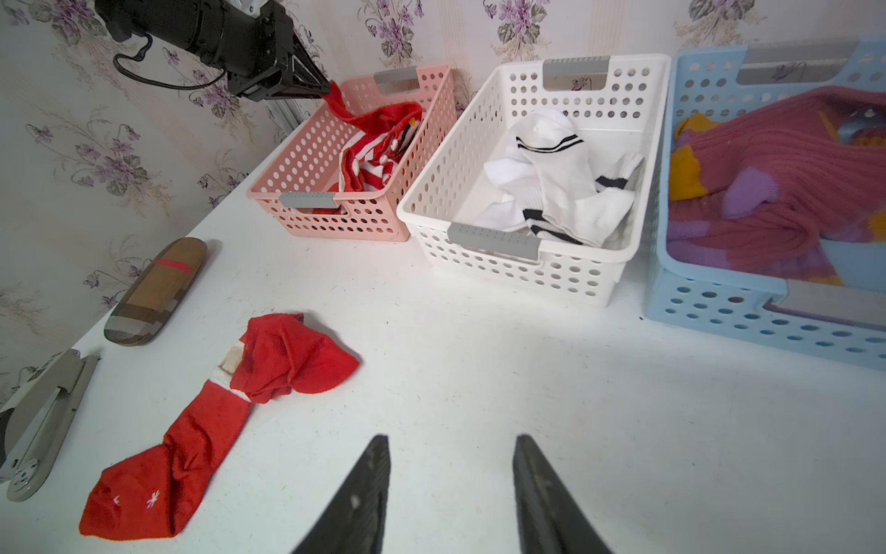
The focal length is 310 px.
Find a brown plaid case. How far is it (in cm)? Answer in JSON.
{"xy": [155, 290], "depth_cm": 41.4}
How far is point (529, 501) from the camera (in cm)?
7.6
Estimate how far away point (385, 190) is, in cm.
32.9
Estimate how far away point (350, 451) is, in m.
0.27
